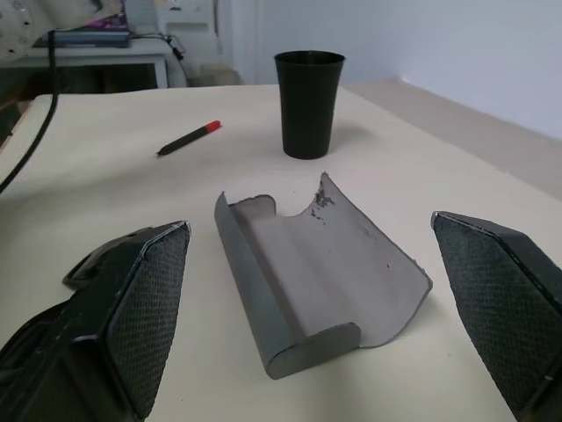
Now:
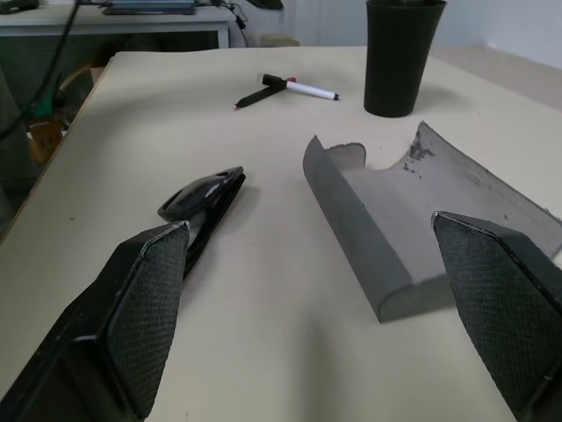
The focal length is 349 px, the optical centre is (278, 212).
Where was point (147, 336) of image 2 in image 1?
on the gripper
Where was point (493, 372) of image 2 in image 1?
on the gripper
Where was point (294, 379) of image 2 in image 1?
out of view
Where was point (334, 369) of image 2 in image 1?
out of view
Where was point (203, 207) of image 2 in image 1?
hidden
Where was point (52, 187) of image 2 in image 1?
out of view
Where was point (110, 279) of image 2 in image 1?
on the gripper
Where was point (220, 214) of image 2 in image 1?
hidden
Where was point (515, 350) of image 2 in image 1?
on the gripper
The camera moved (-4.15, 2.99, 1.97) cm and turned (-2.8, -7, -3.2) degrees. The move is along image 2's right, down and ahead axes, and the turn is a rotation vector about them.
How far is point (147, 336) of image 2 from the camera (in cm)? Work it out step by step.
In image 1: it moves with the camera, so can't triangulate
Estimated depth ~ 7.0 cm
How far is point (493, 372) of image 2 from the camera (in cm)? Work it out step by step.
In image 1: it moves with the camera, so can't triangulate
Estimated depth ~ 7.4 cm
